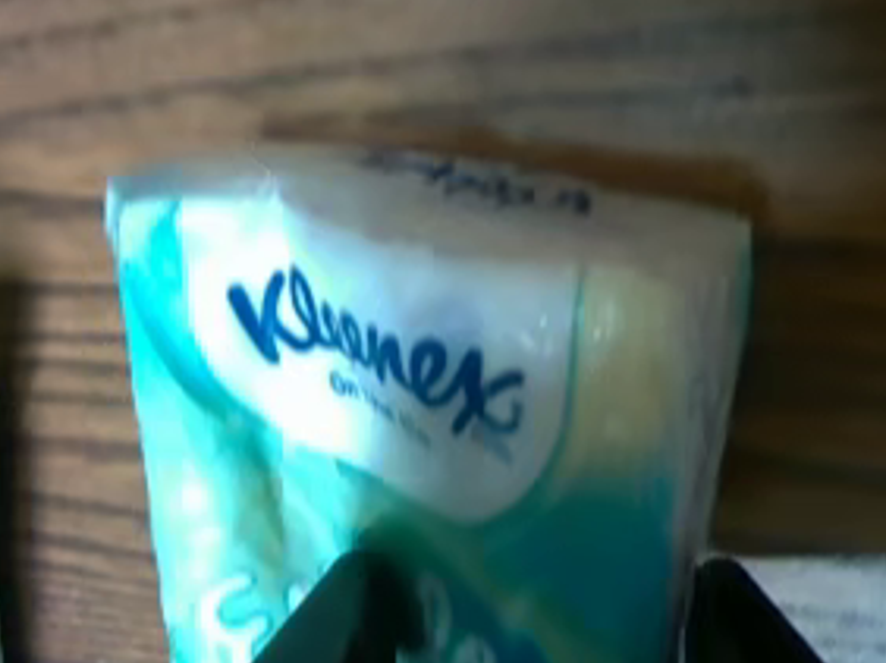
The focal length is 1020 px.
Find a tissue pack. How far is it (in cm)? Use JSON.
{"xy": [435, 328], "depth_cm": 7.6}
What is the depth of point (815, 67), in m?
0.088
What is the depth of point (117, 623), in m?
0.135
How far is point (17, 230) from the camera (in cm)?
12.0
